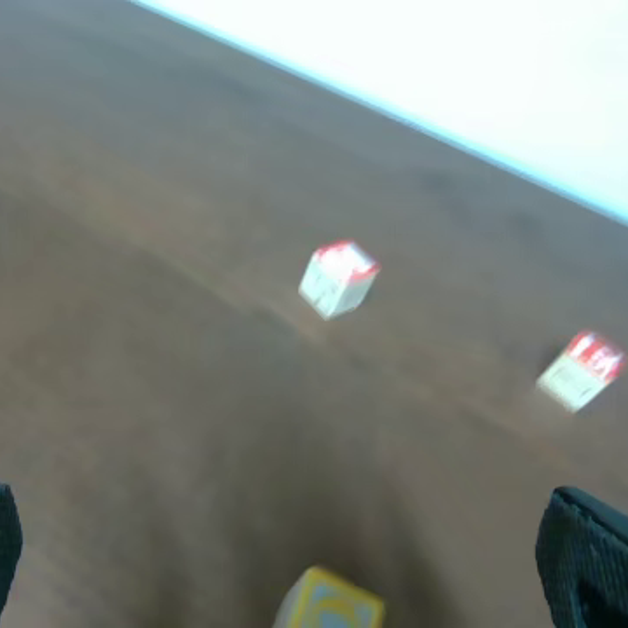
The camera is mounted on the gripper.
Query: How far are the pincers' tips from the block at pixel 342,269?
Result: Around 0.246 m
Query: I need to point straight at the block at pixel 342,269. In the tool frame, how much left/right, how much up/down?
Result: 0.040 m to the right, 0.050 m down
